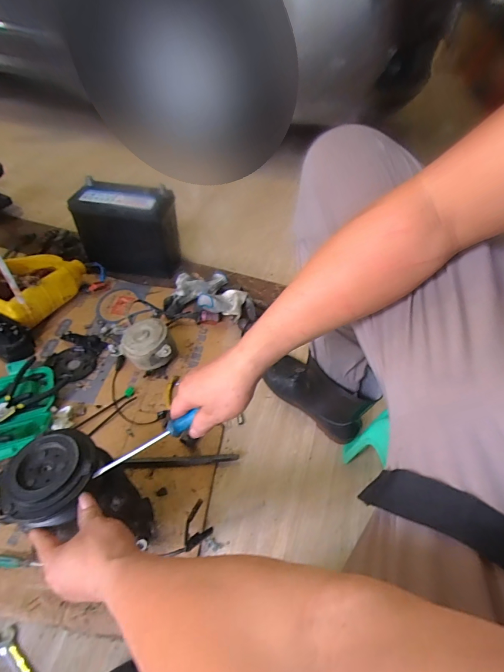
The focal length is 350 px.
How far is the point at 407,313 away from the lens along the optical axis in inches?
13.94

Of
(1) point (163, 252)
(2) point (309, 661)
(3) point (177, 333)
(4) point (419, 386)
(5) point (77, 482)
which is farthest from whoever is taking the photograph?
(1) point (163, 252)

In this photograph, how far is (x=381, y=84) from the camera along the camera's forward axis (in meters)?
1.35

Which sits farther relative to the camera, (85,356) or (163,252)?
(163,252)

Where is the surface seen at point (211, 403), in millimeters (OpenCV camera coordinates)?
(-43, 71, 365)

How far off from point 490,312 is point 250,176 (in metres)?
1.33

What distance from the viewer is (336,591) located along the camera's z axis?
154 mm

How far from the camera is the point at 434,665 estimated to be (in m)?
0.10

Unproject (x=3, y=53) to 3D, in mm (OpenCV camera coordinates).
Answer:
(-834, -948, 1162)

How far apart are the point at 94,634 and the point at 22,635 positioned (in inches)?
3.75

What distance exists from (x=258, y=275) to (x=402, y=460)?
2.652ft

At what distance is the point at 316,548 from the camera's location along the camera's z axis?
553mm

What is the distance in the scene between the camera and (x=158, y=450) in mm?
631

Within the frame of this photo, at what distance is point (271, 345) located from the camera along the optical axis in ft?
1.13

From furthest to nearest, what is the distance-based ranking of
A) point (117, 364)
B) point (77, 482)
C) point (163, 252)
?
1. point (163, 252)
2. point (117, 364)
3. point (77, 482)

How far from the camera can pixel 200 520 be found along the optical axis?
1.834ft

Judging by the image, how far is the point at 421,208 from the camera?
293 millimetres

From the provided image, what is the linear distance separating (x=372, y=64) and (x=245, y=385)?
148.8 centimetres

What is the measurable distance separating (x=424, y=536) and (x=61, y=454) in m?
0.40

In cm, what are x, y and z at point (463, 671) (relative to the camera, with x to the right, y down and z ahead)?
(6.1, 9.6, 9.9)

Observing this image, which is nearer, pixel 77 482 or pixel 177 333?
pixel 77 482

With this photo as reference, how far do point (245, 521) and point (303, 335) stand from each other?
386 mm

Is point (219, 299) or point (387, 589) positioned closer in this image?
point (387, 589)
